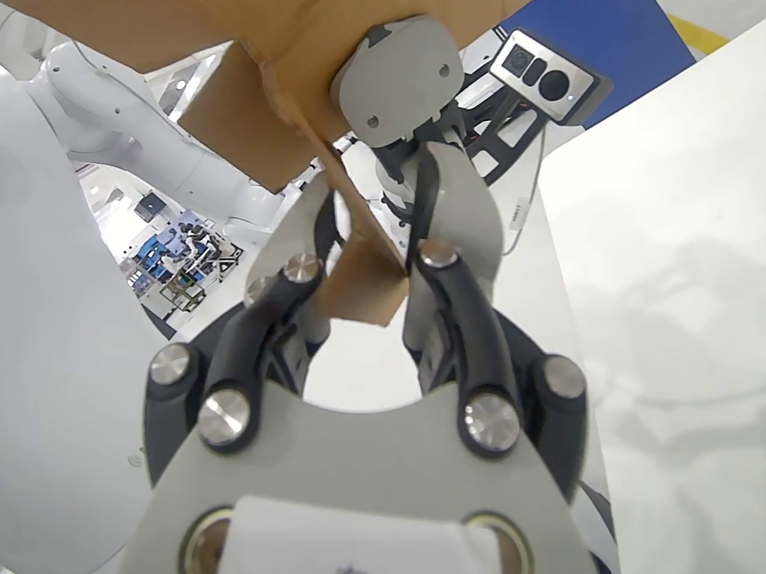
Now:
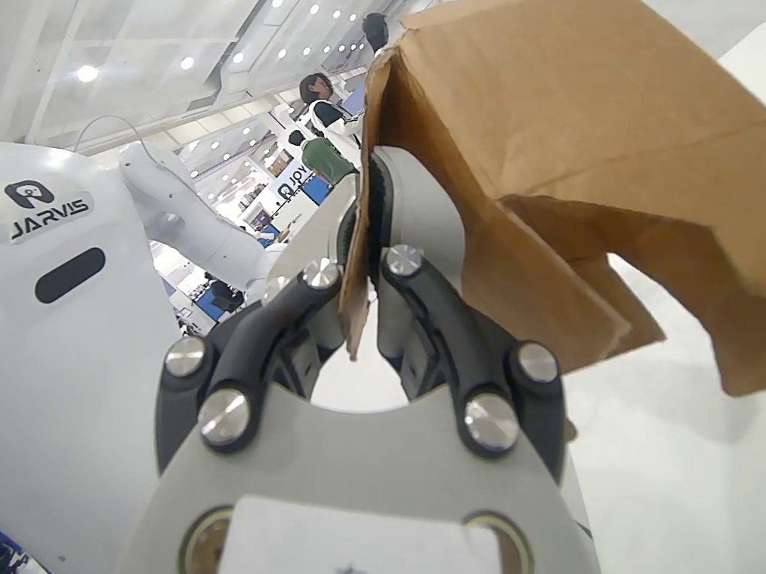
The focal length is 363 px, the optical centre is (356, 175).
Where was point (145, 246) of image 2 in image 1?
[68, 178]
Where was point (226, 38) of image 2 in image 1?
out of view
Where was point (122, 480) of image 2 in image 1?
[38, 466]
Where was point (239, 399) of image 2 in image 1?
on the gripper
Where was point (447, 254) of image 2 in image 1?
moved
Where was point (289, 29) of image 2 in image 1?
out of view
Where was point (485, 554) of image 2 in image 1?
on the gripper
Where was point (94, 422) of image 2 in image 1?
out of view
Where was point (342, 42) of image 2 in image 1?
out of view
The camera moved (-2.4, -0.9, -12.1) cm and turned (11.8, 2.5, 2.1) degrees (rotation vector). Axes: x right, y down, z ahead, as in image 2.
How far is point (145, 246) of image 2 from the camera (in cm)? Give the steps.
Same point in image 1: (68, 178)
Lens distortion: too large to triangulate
Depth ≈ 39.9 cm
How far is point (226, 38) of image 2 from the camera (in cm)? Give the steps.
Same point in image 1: out of view, so can't triangulate
Depth ≈ 641.8 cm
